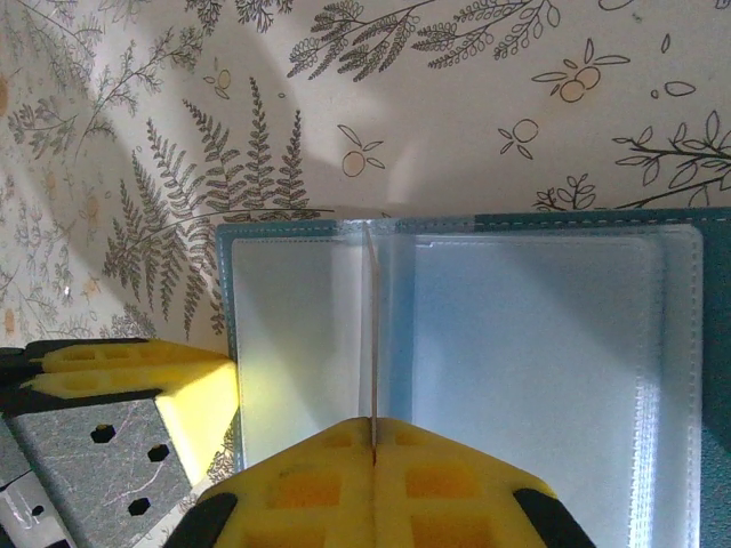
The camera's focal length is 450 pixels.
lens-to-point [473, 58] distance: 11 centimetres.
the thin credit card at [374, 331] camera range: 13 centimetres.
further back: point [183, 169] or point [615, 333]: Point [183, 169].
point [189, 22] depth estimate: 18 centimetres.
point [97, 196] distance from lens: 24 centimetres.
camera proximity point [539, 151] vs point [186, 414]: Point [539, 151].
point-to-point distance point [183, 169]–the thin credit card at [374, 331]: 12 centimetres.
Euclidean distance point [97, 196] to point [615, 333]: 25 centimetres.
